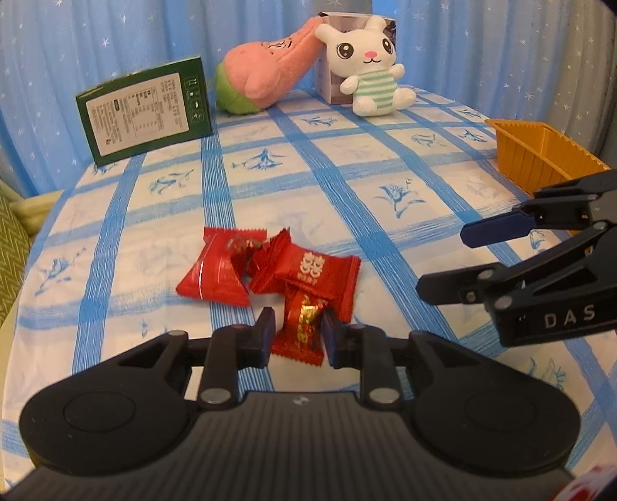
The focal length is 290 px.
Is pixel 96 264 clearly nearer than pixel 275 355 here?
No

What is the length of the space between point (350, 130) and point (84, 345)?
1.343 ft

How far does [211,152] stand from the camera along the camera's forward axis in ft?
1.156

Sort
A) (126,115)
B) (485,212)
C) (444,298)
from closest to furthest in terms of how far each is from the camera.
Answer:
(444,298), (485,212), (126,115)

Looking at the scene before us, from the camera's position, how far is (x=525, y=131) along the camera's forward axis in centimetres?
31.6

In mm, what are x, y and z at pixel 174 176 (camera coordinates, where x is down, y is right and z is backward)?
(-80, -149, -313)

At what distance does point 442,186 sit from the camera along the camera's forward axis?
0.940 feet

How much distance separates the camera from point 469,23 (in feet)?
1.726

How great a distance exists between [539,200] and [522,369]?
0.365 ft

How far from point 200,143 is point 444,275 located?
36.5cm

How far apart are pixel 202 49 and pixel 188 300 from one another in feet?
2.275

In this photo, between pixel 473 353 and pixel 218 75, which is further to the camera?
pixel 218 75

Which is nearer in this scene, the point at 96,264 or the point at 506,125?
the point at 96,264

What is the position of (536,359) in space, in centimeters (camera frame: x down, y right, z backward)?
(8.1, 16.4, -13.8)

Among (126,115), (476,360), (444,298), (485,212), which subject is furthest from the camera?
(126,115)

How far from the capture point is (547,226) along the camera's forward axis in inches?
4.99

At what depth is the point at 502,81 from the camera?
0.648 m

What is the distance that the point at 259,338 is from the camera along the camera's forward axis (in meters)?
0.099

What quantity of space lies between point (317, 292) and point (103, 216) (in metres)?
0.254

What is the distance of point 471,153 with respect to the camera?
0.348 meters

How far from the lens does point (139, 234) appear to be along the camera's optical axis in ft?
0.788

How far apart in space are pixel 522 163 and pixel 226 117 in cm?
46.0

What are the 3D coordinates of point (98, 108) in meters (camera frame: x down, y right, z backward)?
(-0.196, -0.292, -0.306)
